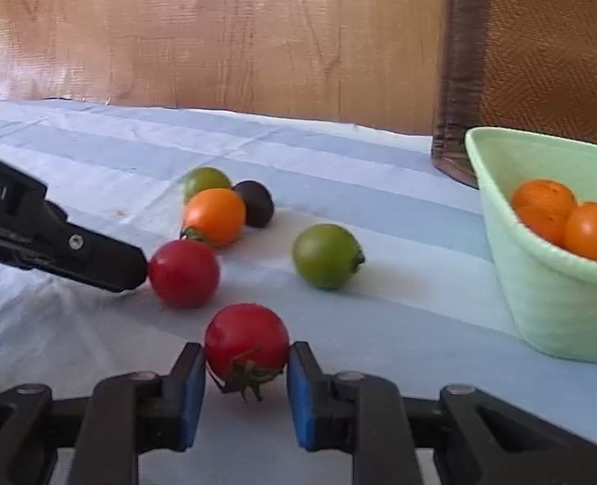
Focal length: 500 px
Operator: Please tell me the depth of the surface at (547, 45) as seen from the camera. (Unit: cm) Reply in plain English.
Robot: That's 35.4 cm.
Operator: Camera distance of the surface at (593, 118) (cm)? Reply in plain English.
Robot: Roughly 37.0 cm.
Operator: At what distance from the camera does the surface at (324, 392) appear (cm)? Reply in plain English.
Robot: The depth is 10.1 cm.
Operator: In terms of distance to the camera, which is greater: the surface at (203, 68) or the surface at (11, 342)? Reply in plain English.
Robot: The surface at (203, 68) is the farther one.
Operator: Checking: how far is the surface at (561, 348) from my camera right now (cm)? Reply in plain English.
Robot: It's 18.8 cm away.
